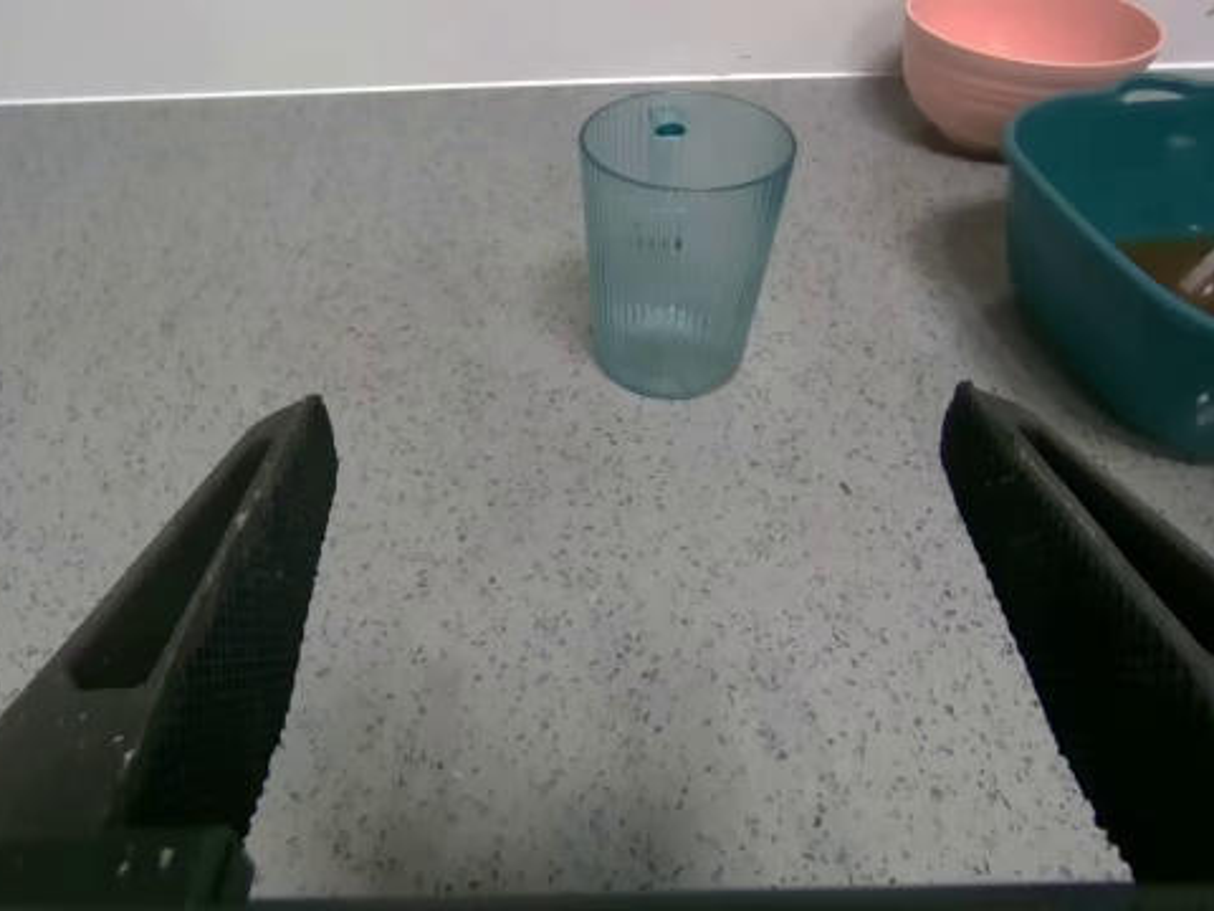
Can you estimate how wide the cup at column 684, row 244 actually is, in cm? 7.3 cm
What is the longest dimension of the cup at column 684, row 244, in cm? 13.2 cm
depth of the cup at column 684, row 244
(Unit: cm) 30.7 cm
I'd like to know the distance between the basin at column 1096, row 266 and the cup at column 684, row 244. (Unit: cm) 16.5 cm
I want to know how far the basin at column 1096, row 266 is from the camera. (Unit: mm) 319 mm
